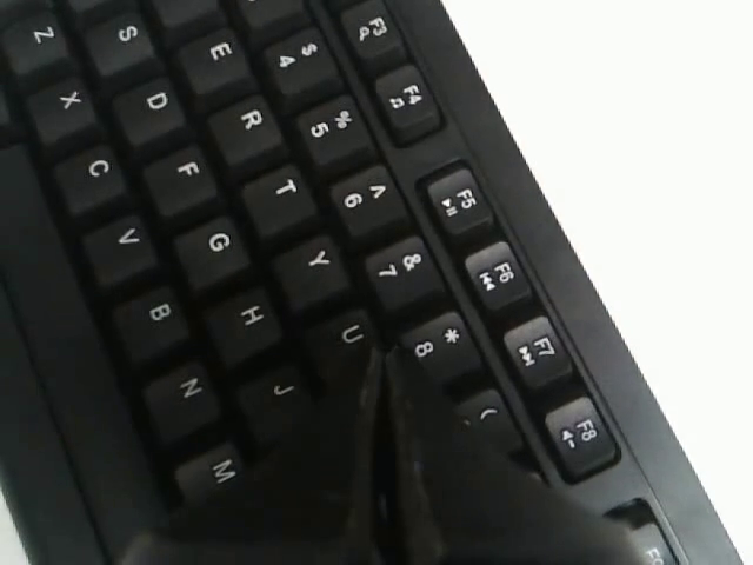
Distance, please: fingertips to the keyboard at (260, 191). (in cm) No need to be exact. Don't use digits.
Six centimetres.
